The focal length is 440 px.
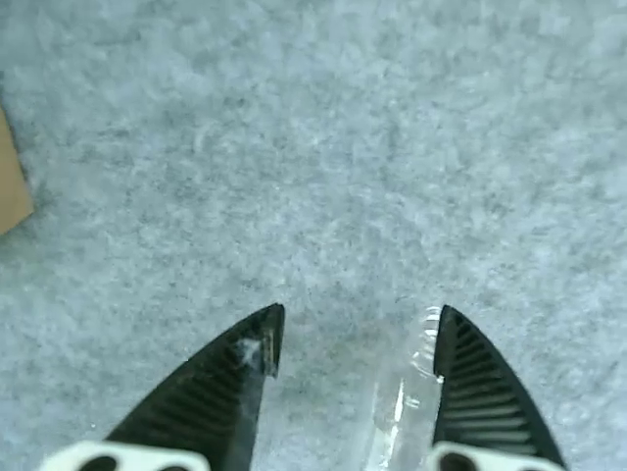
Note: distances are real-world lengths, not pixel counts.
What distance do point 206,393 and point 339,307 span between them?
7.3cm

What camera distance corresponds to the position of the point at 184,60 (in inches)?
4.71

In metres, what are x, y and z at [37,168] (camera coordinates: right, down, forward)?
(-0.089, -0.021, 0.138)

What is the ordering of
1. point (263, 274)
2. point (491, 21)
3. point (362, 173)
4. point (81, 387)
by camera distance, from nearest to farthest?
point (491, 21), point (362, 173), point (263, 274), point (81, 387)

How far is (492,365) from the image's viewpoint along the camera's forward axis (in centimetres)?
9.8

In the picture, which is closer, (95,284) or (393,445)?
(95,284)

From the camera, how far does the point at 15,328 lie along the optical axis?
0.173 metres

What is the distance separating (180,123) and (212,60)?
2.0 centimetres

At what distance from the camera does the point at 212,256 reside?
5.90 inches

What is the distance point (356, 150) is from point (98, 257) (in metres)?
0.096

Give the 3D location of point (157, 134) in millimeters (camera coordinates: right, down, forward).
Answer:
(-49, -30, 130)

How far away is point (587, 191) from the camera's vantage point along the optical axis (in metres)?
0.130

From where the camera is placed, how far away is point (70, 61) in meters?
0.122

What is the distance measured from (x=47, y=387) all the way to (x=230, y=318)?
0.094 m

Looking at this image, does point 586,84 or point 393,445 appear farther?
point 393,445

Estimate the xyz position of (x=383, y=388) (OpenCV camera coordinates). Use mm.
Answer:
(23, 60, 175)

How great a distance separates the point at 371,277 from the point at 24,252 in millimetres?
121

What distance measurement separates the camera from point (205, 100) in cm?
12.4

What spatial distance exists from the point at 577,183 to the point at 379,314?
0.245 feet

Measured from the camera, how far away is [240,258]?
0.150 metres

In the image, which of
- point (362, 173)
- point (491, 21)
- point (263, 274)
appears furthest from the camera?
point (263, 274)

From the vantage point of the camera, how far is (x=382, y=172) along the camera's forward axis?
0.131 meters
